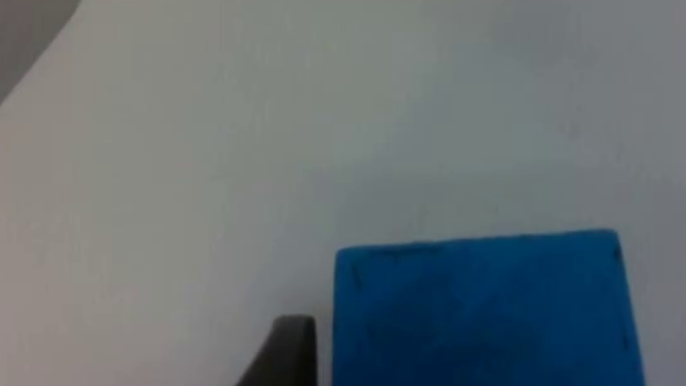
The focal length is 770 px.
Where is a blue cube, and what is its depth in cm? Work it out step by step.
Location: (490, 337)
Opposite edges: (333, 336), (637, 336)
Size in pixels = 637 - 333 = 304 px
Real size ≈ 4.7 cm
Depth = focal length · real size / size in pixels = 770 · 4.7 / 304 = 11.9 cm
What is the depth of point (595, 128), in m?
0.191
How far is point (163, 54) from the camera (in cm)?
24.5
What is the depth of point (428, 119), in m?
0.206
